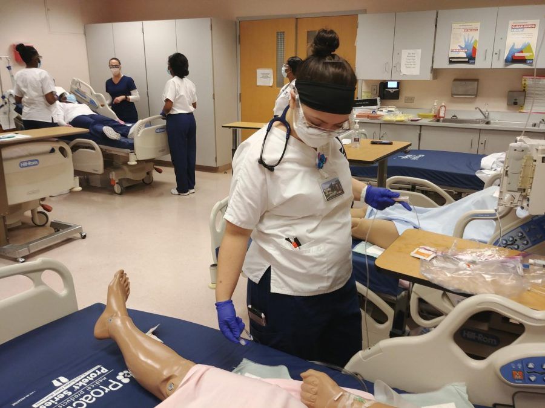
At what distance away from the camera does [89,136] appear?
5176 mm

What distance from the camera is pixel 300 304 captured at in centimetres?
147

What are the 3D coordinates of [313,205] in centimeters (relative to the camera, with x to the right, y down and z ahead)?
(13, 1, 143)

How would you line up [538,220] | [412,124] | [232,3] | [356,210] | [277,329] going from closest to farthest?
[277,329] < [538,220] < [356,210] < [412,124] < [232,3]

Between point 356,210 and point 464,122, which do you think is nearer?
point 356,210

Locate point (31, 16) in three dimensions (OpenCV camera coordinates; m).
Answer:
(-3.27, -2.55, 5.99)

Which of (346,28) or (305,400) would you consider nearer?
(305,400)

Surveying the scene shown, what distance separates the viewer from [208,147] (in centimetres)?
629

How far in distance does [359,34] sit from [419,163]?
2173 mm

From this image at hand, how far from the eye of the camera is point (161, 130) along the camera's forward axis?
5305mm

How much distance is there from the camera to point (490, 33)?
4770mm

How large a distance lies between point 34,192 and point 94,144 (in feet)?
4.54

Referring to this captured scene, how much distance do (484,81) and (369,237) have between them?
3.88 m

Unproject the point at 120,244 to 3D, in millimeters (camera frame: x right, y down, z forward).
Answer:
(-1334, 357, 3877)

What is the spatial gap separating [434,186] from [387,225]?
0.85 metres

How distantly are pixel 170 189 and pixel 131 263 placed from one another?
2.27 m

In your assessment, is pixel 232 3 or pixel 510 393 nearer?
pixel 510 393

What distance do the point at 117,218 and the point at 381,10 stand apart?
13.3ft

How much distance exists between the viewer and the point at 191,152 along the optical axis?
212 inches

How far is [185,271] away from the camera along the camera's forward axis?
3363 millimetres

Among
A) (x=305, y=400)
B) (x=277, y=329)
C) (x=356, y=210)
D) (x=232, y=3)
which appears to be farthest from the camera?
(x=232, y=3)

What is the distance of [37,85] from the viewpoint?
4.49 meters

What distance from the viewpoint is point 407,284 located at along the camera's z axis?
189 cm
